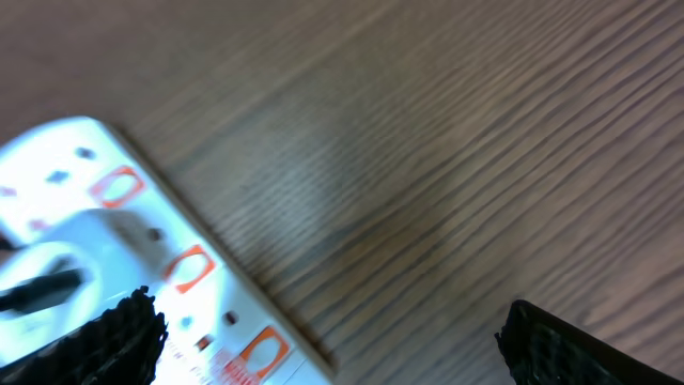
From the tips of the fingers, how far forward along the approach axis is the white power strip at x=87, y=198, in m? Leave out the unit.
0.077

Could you work out how far sideways the hand needs to shift to line up with the white power strip at x=87, y=198, in m? Leave out the unit. Count right as positive.
-0.122

